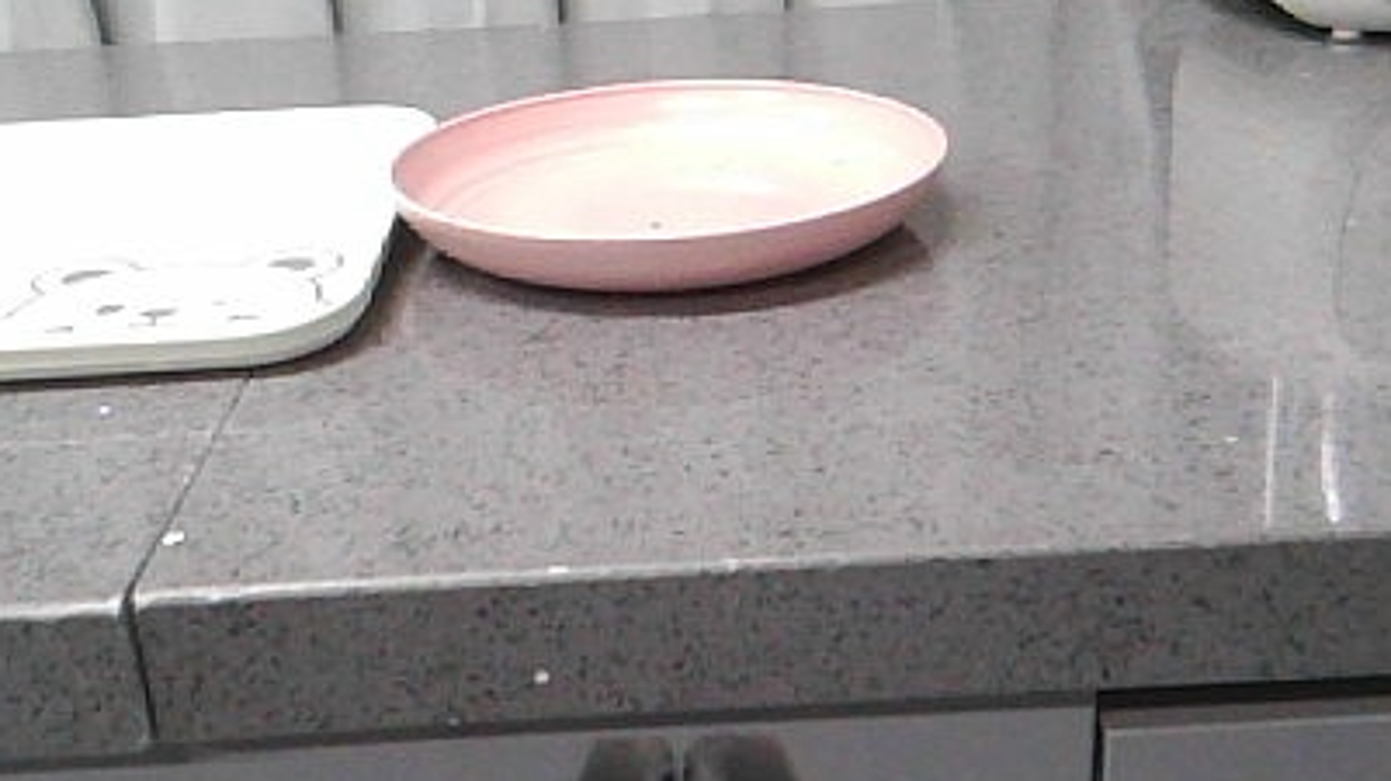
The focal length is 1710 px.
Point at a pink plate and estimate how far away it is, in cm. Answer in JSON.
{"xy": [671, 185], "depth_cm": 63.8}
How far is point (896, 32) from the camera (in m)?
0.90
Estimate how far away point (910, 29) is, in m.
0.91
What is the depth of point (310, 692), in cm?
40.2
